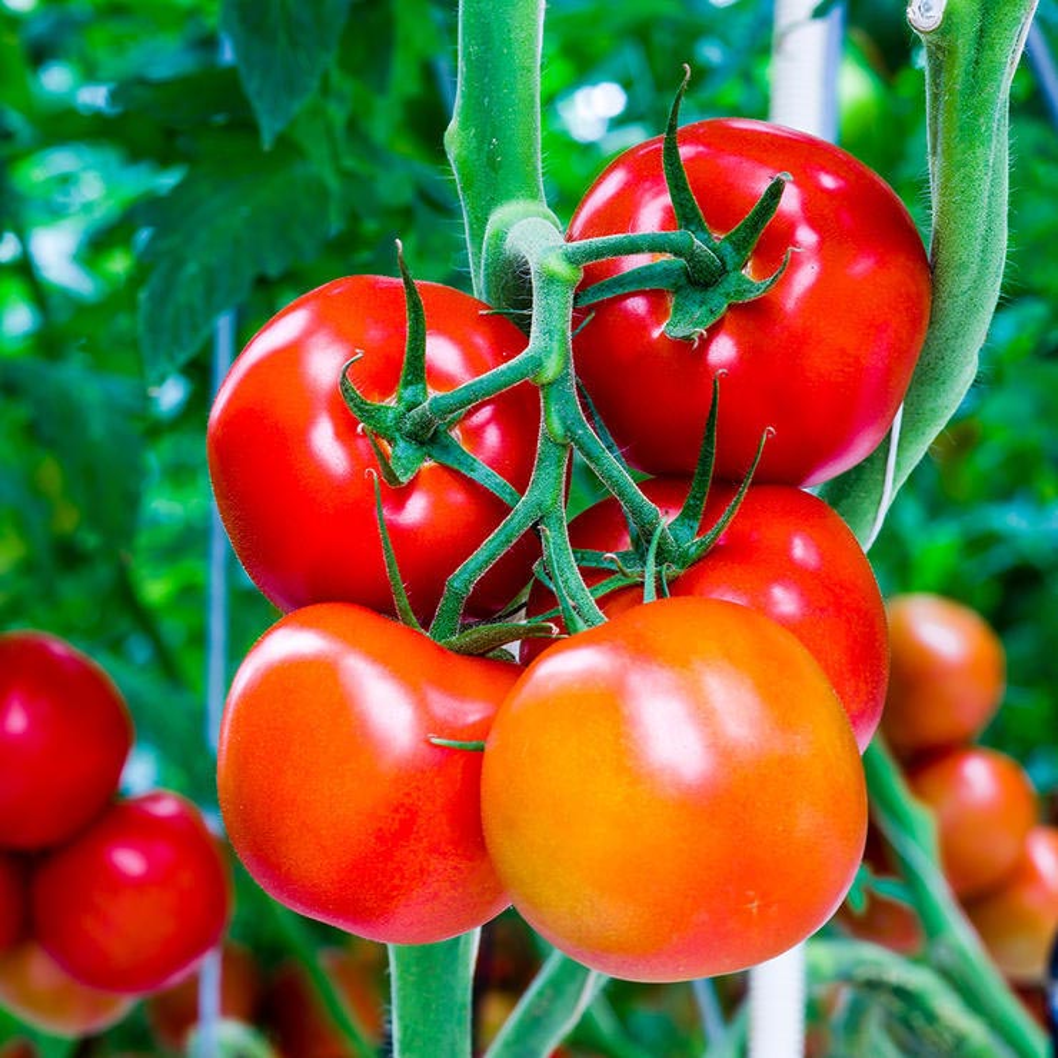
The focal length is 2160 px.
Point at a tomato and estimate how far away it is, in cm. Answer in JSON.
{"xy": [674, 794], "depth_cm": 38.9}
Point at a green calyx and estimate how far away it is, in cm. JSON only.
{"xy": [702, 253], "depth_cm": 42.7}
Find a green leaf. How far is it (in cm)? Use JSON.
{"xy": [222, 246], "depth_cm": 68.3}
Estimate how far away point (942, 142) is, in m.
0.438
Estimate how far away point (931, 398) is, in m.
0.479
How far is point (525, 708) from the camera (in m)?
0.397
